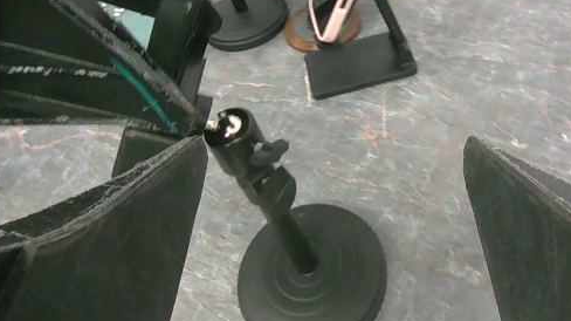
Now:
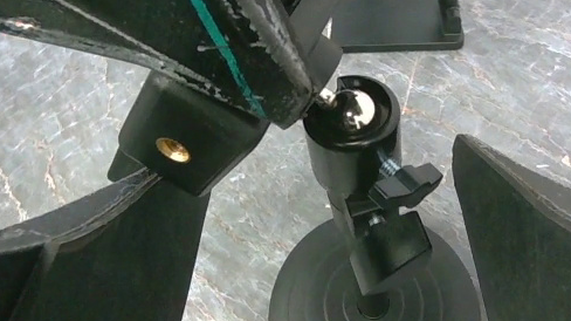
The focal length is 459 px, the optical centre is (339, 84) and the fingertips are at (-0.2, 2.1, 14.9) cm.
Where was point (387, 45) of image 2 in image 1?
[357, 84]
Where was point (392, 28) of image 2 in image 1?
[357, 69]
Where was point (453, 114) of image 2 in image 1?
[423, 127]
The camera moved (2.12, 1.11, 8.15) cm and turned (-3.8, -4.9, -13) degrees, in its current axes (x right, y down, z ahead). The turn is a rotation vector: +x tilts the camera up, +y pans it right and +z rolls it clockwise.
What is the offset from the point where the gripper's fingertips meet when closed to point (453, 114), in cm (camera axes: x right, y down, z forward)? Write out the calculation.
Same point in image 1: (423, 127)
Lens distortion: small
With the camera's turn undone = (423, 127) rotated by (3.8, 4.9, 13) degrees = (455, 120)
Disparity in y = 120 - 114 = 6 px, too small to triangulate
Depth by eye ≈ 34.2 cm
Right of the camera = (x - centre x) × depth / focal length = (453 - 339) × 34.2 / 459 = 8.5 cm
Down from the camera = (y - centre y) × depth / focal length = (114 - 84) × 34.2 / 459 = 2.2 cm
Offset = (right, down, depth) - fingertips = (8.5, 2.2, 34.2) - (-0.2, 2.1, 14.9) = (8.7, 0.1, 19.3) cm
If I closed now, would that point be between the fingertips? no
